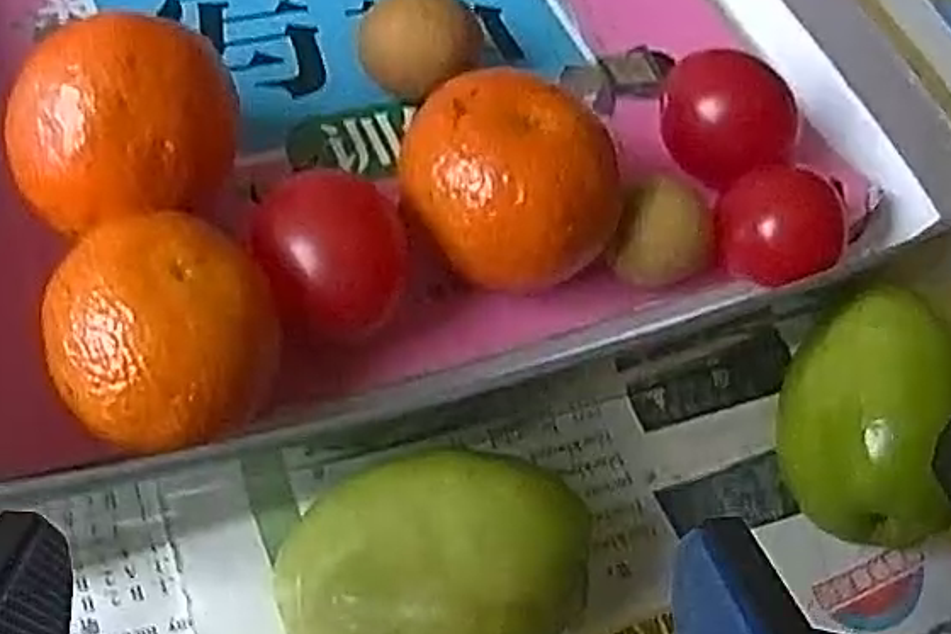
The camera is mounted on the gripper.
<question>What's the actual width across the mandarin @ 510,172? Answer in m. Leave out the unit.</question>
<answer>0.037</answer>
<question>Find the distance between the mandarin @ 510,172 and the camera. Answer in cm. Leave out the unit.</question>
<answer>18.3</answer>
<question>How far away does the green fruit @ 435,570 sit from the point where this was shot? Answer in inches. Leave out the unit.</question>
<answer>5.7</answer>
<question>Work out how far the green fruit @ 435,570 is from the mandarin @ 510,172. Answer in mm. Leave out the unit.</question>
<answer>72</answer>
